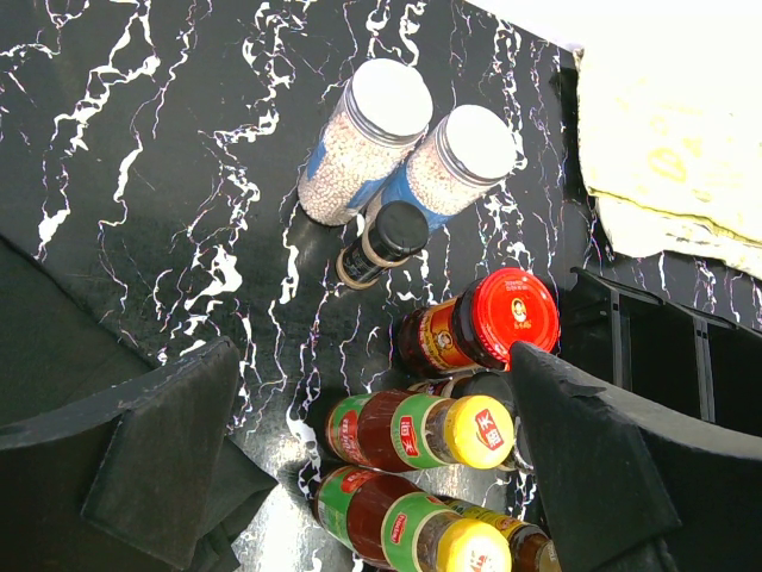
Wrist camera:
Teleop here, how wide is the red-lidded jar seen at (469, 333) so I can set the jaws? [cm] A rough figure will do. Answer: roughly 5 cm
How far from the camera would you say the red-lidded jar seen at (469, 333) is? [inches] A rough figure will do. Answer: roughly 12 in
